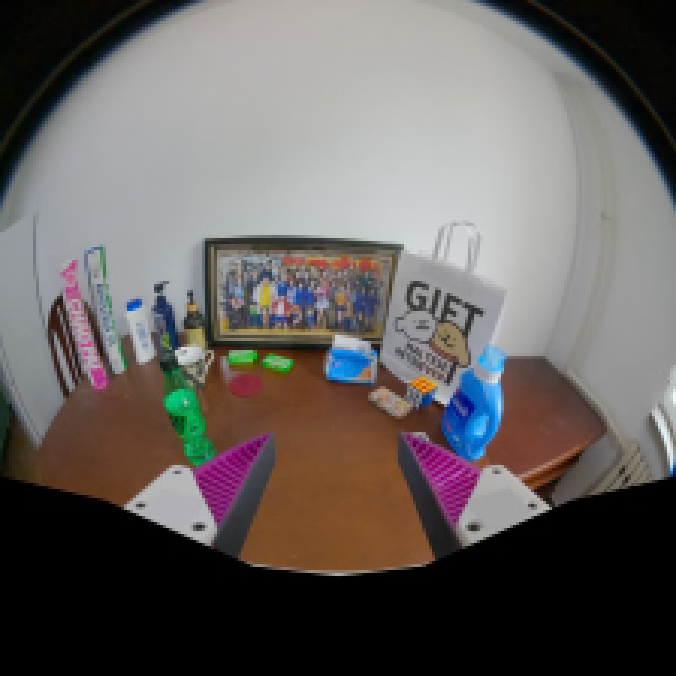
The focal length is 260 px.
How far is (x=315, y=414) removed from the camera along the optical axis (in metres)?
0.605

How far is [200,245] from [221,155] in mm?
312

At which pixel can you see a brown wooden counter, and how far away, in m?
[318, 454], 0.504 m

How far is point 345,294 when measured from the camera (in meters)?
0.819

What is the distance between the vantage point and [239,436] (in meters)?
0.518

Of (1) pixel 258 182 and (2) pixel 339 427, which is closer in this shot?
(2) pixel 339 427

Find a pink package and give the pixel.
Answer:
[82, 324]

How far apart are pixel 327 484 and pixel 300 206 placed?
745 millimetres

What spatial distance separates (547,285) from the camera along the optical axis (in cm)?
94.7

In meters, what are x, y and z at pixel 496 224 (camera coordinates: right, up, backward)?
(0.602, 0.428, -0.806)

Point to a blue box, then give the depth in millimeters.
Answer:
[351,360], 716 millimeters

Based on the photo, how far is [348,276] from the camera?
31.59 inches

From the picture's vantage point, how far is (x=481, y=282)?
50.9 cm

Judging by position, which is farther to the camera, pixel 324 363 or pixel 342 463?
pixel 324 363

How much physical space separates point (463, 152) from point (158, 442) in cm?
123.5

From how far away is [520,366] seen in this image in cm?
99.7

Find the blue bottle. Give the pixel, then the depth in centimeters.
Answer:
[484, 399], 44.8 centimeters

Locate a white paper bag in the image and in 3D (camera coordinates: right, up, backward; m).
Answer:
[445,318], at (0.259, 0.046, -0.606)

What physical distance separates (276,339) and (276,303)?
117mm

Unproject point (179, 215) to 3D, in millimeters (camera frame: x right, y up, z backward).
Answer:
(-525, 401, -687)

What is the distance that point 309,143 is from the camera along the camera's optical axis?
64.0cm

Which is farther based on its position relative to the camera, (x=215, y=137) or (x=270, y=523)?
(x=215, y=137)
